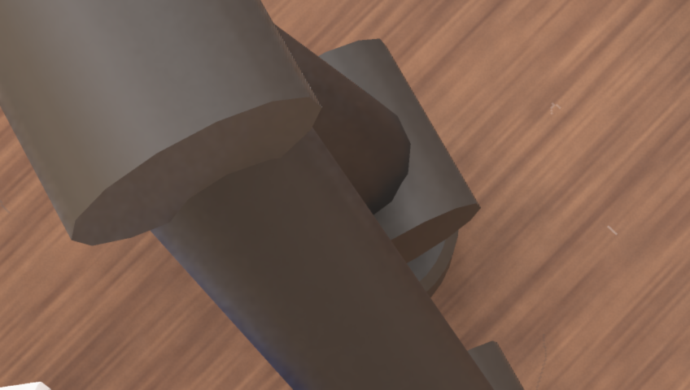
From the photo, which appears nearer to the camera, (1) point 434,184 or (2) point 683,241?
(1) point 434,184

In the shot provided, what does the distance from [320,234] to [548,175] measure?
0.295m

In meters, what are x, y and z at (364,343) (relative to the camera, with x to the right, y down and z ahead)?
(0.005, 0.037, 0.452)

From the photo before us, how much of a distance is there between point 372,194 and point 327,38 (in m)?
0.188

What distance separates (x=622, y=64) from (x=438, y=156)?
160mm

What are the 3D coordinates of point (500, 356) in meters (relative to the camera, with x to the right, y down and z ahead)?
(0.047, 0.049, 0.559)

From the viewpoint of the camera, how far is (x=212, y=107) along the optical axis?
0.348m

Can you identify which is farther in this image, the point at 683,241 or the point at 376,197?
the point at 683,241

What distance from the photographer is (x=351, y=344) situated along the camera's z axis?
0.450m

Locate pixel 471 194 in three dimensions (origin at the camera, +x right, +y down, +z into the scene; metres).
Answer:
(0.040, 0.000, 0.580)

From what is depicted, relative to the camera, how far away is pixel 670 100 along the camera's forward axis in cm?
70.7

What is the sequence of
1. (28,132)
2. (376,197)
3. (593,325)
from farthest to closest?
1. (593,325)
2. (376,197)
3. (28,132)

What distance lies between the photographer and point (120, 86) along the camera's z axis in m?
0.348

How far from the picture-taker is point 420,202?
1.845 feet

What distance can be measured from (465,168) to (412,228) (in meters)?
0.145

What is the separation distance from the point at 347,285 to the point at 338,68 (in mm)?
150

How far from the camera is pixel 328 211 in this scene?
1.375 ft

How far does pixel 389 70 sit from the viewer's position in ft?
1.913

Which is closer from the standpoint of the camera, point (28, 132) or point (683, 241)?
point (28, 132)

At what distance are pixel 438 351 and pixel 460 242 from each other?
0.706 ft

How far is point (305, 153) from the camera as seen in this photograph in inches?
16.02

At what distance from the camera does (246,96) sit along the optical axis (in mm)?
352

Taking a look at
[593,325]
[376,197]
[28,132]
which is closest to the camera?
[28,132]
